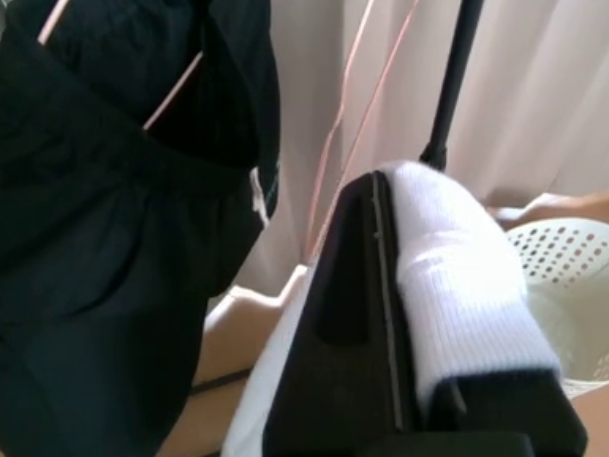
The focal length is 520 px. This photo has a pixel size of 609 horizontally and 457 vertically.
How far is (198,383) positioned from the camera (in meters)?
1.322

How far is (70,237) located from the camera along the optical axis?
14.76 inches

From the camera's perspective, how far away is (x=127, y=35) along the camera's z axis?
427 millimetres

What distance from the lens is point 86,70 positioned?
1.296ft

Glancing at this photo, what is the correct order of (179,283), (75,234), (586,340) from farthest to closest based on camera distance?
(586,340) → (179,283) → (75,234)

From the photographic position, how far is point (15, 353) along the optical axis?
15.30 inches

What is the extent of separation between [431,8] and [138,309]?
643 mm

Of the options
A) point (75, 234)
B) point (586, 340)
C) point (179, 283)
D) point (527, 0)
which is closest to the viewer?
point (75, 234)

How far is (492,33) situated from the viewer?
861mm

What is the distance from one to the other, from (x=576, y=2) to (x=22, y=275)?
0.913 meters

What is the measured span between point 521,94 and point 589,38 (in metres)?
0.157

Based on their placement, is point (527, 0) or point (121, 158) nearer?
point (121, 158)

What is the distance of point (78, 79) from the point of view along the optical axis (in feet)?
1.281

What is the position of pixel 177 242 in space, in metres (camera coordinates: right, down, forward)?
(-0.105, 0.011, 0.448)

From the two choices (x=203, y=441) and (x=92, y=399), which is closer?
(x=92, y=399)

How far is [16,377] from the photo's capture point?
407 mm

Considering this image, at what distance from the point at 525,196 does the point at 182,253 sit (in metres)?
1.189

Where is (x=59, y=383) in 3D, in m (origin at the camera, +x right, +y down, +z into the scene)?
(-0.186, 0.118, 0.419)

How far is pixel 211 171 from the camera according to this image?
45.4cm

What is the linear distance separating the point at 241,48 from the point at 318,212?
0.692 meters

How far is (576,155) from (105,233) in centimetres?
125.5

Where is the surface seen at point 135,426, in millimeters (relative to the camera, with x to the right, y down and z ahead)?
(-155, 183, 504)

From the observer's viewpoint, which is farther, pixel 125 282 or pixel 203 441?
pixel 203 441
